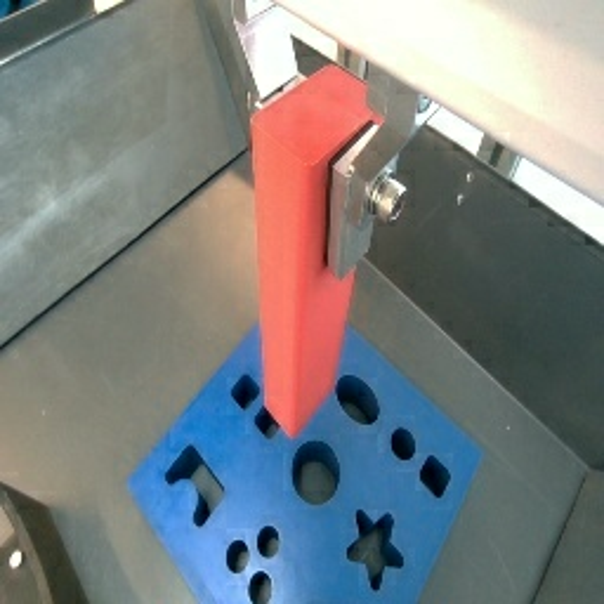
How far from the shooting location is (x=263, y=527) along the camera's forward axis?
1.013ft

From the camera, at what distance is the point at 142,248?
50.6 centimetres

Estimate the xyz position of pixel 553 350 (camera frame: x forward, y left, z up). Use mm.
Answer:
(360, -255, -36)

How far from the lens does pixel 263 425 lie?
371 millimetres

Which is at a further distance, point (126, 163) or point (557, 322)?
point (126, 163)

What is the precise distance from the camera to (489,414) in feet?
1.311

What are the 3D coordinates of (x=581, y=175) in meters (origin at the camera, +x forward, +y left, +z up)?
(0.063, -0.049, 0.016)

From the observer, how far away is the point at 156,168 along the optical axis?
51.2 cm

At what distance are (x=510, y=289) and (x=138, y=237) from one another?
18.36 inches

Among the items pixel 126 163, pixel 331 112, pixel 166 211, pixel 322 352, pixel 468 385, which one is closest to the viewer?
pixel 331 112

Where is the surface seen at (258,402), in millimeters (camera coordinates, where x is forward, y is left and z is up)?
(356, 36, -73)

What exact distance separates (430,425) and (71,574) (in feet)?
1.132

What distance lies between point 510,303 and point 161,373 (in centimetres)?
38.5

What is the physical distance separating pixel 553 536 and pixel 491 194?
0.828 feet

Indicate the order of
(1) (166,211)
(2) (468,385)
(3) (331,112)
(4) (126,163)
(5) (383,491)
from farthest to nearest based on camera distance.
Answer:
(1) (166,211), (4) (126,163), (2) (468,385), (5) (383,491), (3) (331,112)

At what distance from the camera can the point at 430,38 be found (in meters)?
0.070

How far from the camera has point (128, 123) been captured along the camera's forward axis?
0.476 metres

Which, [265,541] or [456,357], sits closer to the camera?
[265,541]

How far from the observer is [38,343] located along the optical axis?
44.5cm

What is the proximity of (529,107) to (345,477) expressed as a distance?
297 mm

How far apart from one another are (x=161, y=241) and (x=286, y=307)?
41.0 cm

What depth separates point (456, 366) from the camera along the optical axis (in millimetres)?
424

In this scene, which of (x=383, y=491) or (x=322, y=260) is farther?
(x=383, y=491)
